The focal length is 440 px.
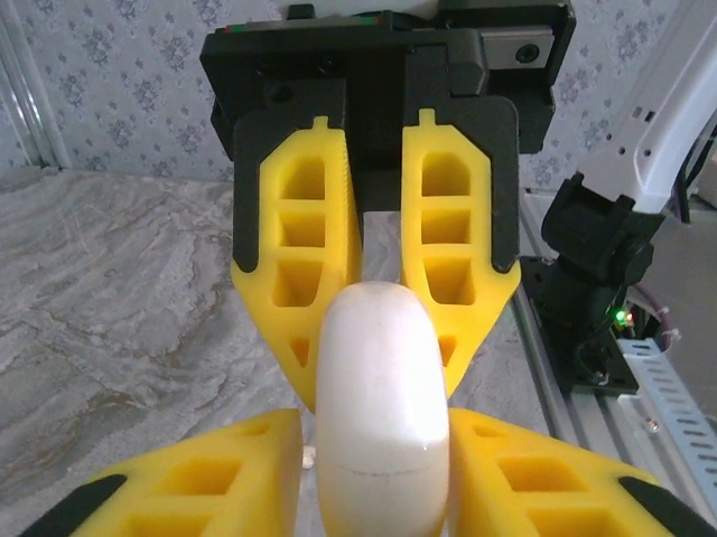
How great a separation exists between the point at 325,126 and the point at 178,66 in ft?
2.188

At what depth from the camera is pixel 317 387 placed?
70 mm

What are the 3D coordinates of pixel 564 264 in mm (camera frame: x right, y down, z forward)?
(194, -4, 425)

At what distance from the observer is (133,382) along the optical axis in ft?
1.199

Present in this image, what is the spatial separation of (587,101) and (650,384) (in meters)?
0.429

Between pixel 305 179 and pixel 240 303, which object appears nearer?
pixel 305 179

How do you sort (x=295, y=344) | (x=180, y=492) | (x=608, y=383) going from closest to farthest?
(x=180, y=492) → (x=295, y=344) → (x=608, y=383)

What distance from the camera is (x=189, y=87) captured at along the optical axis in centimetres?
66.6

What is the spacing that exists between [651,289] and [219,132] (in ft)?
1.802

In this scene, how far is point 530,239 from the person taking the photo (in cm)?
59.0

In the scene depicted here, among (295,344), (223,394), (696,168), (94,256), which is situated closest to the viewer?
(295,344)

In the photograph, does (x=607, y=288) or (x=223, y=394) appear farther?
(x=607, y=288)

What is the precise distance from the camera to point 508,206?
0.311ft

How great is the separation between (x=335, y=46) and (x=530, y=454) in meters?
0.094

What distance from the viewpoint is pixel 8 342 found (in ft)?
1.279

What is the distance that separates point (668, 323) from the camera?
18.15 inches

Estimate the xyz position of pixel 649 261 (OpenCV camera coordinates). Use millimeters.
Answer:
(247, -7, 378)

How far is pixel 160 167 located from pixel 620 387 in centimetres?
73.4

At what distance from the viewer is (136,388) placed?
36.0cm

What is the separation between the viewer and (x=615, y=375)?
39.3 cm

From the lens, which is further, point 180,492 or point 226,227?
point 226,227

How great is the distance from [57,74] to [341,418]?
82.8 cm

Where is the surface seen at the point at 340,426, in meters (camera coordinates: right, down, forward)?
(-0.003, 0.022, 0.063)
